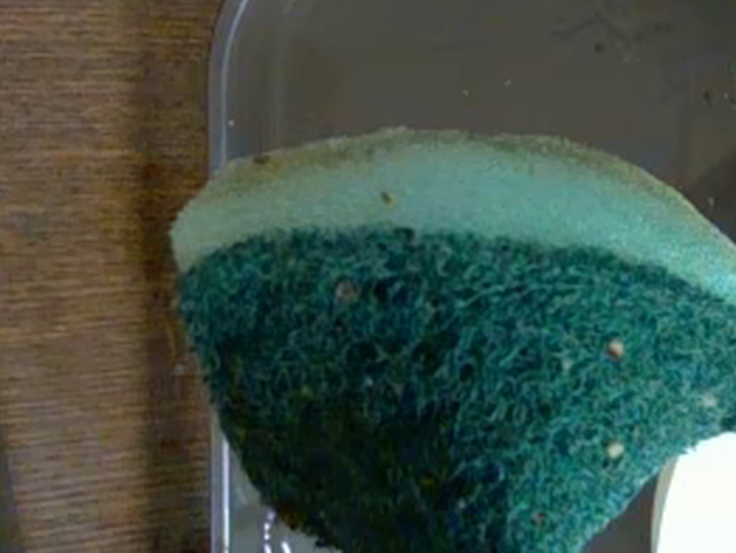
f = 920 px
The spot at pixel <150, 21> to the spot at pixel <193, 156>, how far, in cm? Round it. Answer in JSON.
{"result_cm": 3}
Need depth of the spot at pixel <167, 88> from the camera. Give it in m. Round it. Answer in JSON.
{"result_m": 0.20}
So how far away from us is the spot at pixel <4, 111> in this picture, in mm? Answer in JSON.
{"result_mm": 194}
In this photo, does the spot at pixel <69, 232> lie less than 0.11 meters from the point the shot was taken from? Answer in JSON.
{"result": false}
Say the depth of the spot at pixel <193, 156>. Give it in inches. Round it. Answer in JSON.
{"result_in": 8}
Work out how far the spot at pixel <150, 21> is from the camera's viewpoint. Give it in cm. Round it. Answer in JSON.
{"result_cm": 19}
